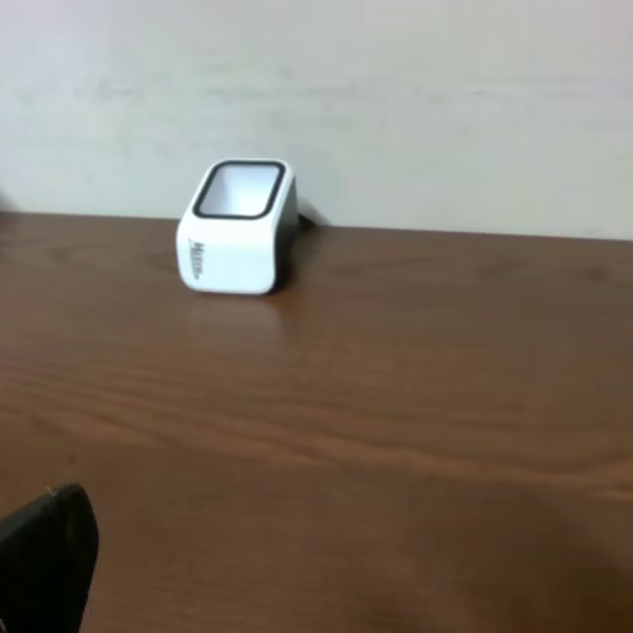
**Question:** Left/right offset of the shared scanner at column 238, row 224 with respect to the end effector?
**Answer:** 11.1 centimetres to the left.

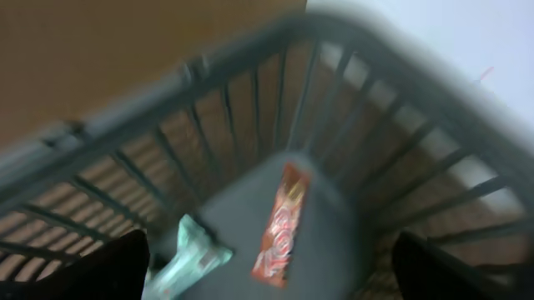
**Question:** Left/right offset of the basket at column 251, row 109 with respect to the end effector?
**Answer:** 1.9 centimetres to the left.

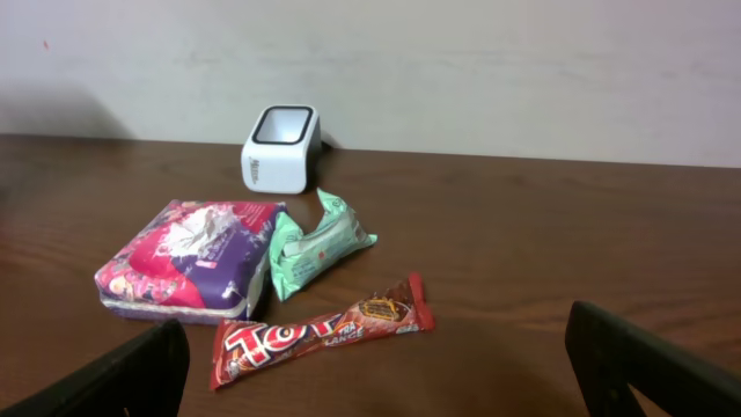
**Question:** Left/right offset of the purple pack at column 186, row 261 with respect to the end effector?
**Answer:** 14.3 centimetres to the left.

